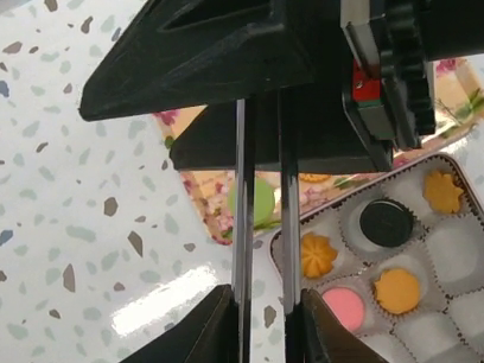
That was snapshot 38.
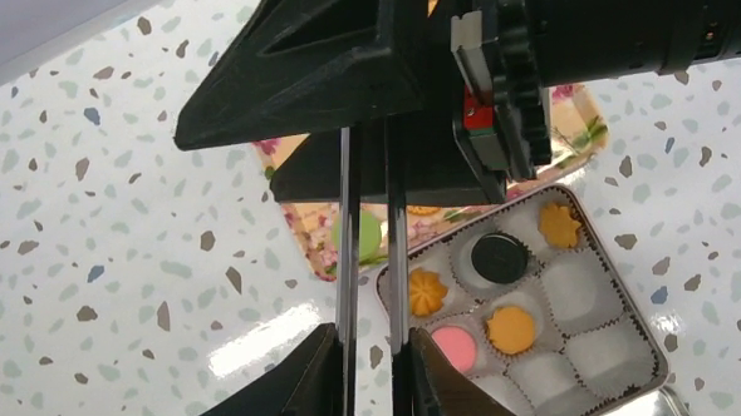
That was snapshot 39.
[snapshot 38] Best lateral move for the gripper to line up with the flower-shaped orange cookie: right.
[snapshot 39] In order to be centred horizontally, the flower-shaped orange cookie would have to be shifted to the left.
